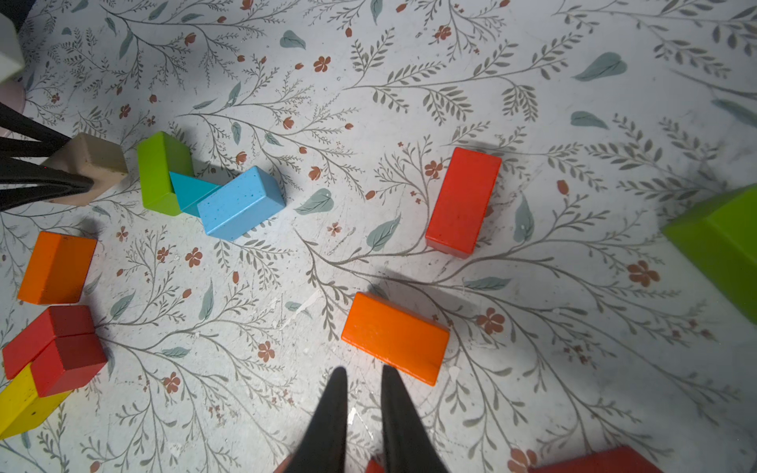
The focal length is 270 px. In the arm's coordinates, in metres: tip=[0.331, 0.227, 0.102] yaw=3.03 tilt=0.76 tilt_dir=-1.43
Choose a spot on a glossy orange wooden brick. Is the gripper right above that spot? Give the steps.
Glossy orange wooden brick: at (387, 330)
Spot straight below the gripper: (392, 354)
Gap right in the image: about -0.003 m
Gap up in the image: about 0.013 m
Image right, in the arm's axes = (cos(yaw), sin(yaw)) = (cos(3.03), sin(3.03)) = (-0.994, 0.111)
Image up, in the arm's axes = (-sin(yaw), cos(yaw)) = (-0.111, -0.994)
Move = gap right * image right + gap up * image up = -0.003 * (-0.994, 0.111) + 0.013 * (-0.111, -0.994) = (0.002, -0.013) m
Target = tip + move = (0.331, 0.227) + (0.002, -0.013) = (0.333, 0.214) m
Distance to move = sqrt(0.002^2 + (-0.013)^2) = 0.013 m
Lined up (within 0.02 m)? 0.013 < 0.02, so yes
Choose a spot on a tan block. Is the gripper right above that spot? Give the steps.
Tan block: at (90, 156)
Spot straight below the gripper: (392, 354)
Gap right in the image: about -0.240 m
Gap up in the image: about 0.133 m
Image right, in the arm's axes = (cos(yaw), sin(yaw)) = (cos(3.03), sin(3.03)) = (-0.994, 0.111)
Image up, in the arm's axes = (-sin(yaw), cos(yaw)) = (-0.111, -0.994)
Move = gap right * image right + gap up * image up = -0.240 * (-0.994, 0.111) + 0.133 * (-0.111, -0.994) = (0.224, -0.159) m
Target = tip + move = (0.331, 0.227) + (0.224, -0.159) = (0.555, 0.068) m
Distance to move = sqrt(0.224^2 + (-0.159)^2) = 0.275 m
Lined up (within 0.02 m)? 0.275 >= 0.02, so no
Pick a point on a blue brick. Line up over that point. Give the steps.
Blue brick: at (245, 202)
Spot straight below the gripper: (392, 354)
Gap right in the image: about -0.109 m
Gap up in the image: about 0.095 m
Image right, in the arm's axes = (cos(yaw), sin(yaw)) = (cos(3.03), sin(3.03)) = (-0.994, 0.111)
Image up, in the arm's axes = (-sin(yaw), cos(yaw)) = (-0.111, -0.994)
Move = gap right * image right + gap up * image up = -0.109 * (-0.994, 0.111) + 0.095 * (-0.111, -0.994) = (0.098, -0.107) m
Target = tip + move = (0.331, 0.227) + (0.098, -0.107) = (0.429, 0.120) m
Distance to move = sqrt(0.098^2 + (-0.107)^2) = 0.145 m
Lined up before moving (within 0.02 m)? 0.145 >= 0.02, so no
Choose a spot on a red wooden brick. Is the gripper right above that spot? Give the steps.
Red wooden brick: at (455, 222)
Spot straight below the gripper: (392, 354)
Gap right in the image: about 0.040 m
Gap up in the image: about 0.072 m
Image right, in the arm's axes = (cos(yaw), sin(yaw)) = (cos(3.03), sin(3.03)) = (-0.994, 0.111)
Image up, in the arm's axes = (-sin(yaw), cos(yaw)) = (-0.111, -0.994)
Move = gap right * image right + gap up * image up = 0.040 * (-0.994, 0.111) + 0.072 * (-0.111, -0.994) = (-0.048, -0.067) m
Target = tip + move = (0.331, 0.227) + (-0.048, -0.067) = (0.283, 0.160) m
Distance to move = sqrt((-0.048)^2 + (-0.067)^2) = 0.082 m
Lined up (within 0.02 m)? 0.082 >= 0.02, so no
